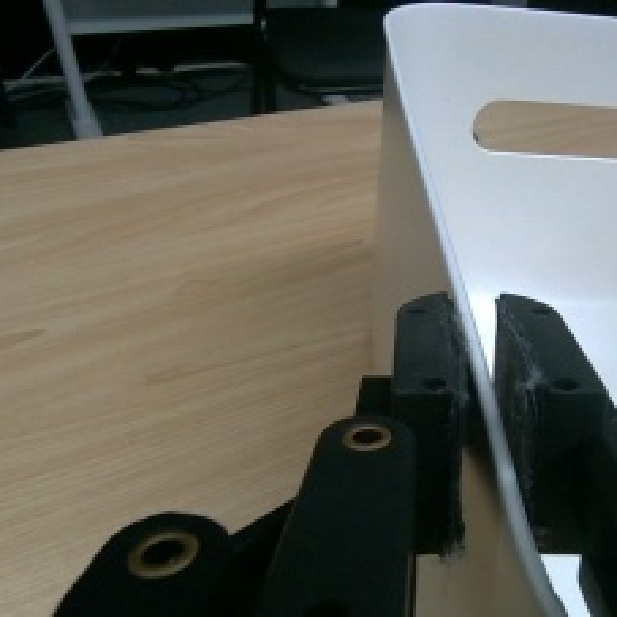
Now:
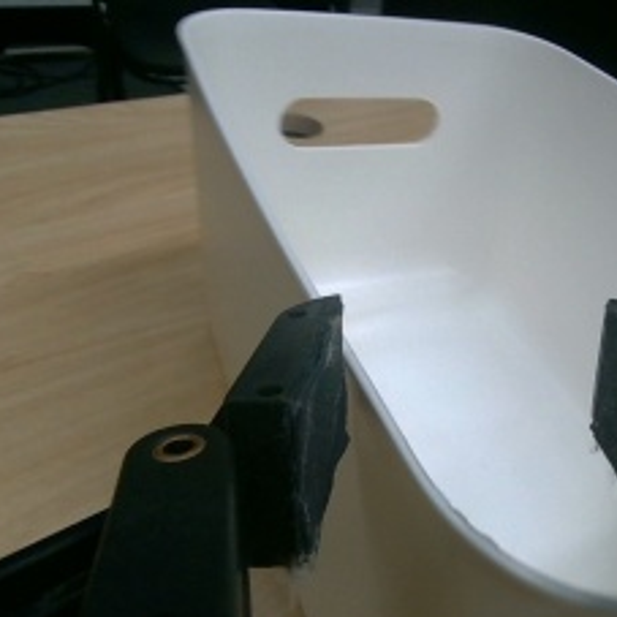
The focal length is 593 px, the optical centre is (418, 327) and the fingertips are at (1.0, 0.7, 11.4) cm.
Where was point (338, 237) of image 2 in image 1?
[512, 255]
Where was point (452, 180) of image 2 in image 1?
out of view
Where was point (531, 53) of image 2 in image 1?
out of view
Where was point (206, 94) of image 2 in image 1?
[401, 92]
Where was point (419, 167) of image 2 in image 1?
[616, 184]
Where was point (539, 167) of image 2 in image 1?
out of view
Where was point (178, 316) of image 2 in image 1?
[338, 331]
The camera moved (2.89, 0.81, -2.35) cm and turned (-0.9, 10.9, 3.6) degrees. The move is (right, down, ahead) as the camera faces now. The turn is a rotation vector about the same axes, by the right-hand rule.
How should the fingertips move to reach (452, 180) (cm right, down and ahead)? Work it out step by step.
Same point in image 1: out of view, so can't triangulate
Depth ≈ 33.3 cm
Right of the camera = (x - centre x) · depth / focal length = (452 - 418) · 33.3 / 593 = 1.9 cm
Down from the camera = (y - centre y) · depth / focal length = (180 - 327) · 33.3 / 593 = -8.3 cm
From the fingertips = (right, down, depth) - fingertips = (1.9, -8.3, 33.3) - (1.0, 0.7, 11.4) = (0.9, -9.0, 21.9) cm
Between the fingers? no
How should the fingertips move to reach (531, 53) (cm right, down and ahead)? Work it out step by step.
Same point in image 1: out of view, so can't triangulate
Depth ≈ 30.9 cm
Right of the camera = (x - centre x) · depth / focal length = (531 - 418) · 30.9 / 593 = 5.9 cm
Down from the camera = (y - centre y) · depth / focal length = (53 - 327) · 30.9 / 593 = -14.3 cm
From the fingertips = (right, down, depth) - fingertips = (5.9, -14.3, 30.9) - (1.0, 0.7, 11.4) = (4.9, -15.0, 19.5) cm
Between the fingers? no
